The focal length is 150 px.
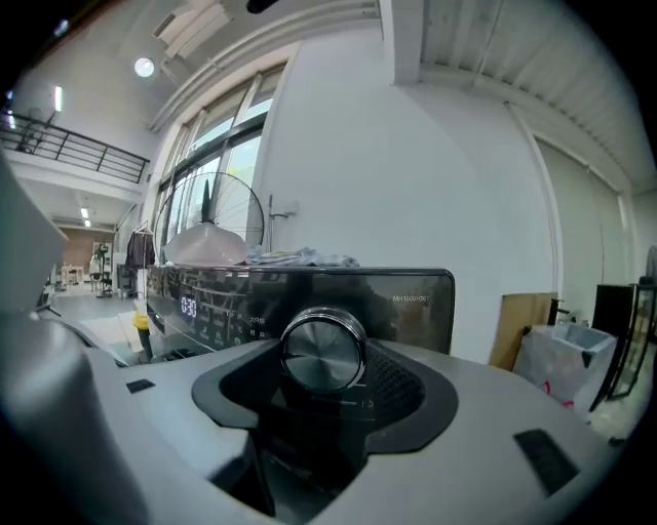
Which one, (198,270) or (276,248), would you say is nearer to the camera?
(198,270)

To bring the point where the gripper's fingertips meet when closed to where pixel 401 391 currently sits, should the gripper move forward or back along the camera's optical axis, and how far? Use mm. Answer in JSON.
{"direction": "back", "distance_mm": 52}

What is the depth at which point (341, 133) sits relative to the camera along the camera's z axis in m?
0.87

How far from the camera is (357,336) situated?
0.10m

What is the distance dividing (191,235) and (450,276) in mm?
411

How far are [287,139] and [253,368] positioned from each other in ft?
4.52

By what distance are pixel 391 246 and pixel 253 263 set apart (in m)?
0.72

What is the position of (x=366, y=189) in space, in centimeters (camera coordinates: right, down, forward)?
(23.2, -42.6, 83.2)

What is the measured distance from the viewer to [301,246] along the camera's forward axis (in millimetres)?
935

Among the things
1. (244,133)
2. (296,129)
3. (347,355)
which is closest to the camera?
(347,355)

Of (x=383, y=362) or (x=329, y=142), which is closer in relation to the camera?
(x=383, y=362)

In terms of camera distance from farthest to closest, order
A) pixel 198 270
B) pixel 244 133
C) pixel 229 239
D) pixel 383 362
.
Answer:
pixel 244 133 → pixel 229 239 → pixel 198 270 → pixel 383 362

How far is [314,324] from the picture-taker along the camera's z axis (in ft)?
0.33

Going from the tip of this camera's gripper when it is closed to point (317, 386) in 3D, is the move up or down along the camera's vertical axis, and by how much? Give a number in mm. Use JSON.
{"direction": "down", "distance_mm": 33}

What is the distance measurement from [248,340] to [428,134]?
4.272 ft

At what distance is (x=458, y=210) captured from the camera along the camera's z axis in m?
0.69

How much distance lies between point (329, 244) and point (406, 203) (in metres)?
0.49

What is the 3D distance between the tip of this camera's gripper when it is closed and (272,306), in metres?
0.05

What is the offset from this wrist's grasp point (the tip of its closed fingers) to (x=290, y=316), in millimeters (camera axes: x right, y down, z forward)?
(-23, -9, 15)

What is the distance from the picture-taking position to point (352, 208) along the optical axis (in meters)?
0.85

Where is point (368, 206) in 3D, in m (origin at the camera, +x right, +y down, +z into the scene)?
(0.232, -0.318, 0.831)

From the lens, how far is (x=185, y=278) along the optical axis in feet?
0.53

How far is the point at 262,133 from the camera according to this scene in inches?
41.26

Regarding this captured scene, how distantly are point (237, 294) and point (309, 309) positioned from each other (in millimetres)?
75

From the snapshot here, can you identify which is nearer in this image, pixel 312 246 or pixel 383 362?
pixel 383 362

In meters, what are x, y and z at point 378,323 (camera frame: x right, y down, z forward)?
(0.038, 0.045, 0.108)

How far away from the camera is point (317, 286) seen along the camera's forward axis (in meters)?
0.12
